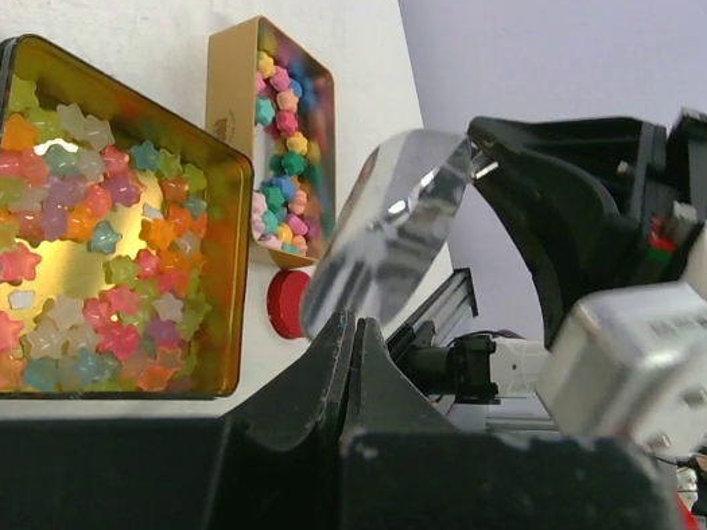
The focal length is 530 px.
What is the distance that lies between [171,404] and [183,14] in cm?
29.7

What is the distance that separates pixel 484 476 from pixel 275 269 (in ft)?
1.508

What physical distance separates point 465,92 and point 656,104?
281mm

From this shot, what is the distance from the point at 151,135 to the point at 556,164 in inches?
10.41

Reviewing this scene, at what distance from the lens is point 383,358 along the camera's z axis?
0.107m

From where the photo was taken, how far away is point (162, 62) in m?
0.394

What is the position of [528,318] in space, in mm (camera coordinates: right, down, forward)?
(311, 94, 927)

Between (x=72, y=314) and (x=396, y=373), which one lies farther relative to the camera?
(x=72, y=314)

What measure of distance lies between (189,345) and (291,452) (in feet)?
1.135

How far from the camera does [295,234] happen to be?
493mm

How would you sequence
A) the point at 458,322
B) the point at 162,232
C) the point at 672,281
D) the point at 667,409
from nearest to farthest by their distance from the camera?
the point at 667,409
the point at 672,281
the point at 162,232
the point at 458,322

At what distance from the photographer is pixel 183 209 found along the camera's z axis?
385 mm

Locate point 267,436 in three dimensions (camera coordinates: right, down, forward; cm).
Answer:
(-1.1, 2.2, 6.9)

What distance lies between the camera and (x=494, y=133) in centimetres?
24.5

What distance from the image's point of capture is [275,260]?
0.454m

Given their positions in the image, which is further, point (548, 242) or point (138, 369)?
point (138, 369)

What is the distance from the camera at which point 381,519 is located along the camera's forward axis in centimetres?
2.9

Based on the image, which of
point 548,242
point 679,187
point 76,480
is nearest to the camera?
point 76,480

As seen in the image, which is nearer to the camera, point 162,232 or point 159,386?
point 159,386

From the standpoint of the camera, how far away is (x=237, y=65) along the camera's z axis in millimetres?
418

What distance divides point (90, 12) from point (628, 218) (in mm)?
347

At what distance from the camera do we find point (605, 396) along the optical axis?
0.125 m

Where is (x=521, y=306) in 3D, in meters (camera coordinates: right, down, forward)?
(0.298, 0.073, 0.926)
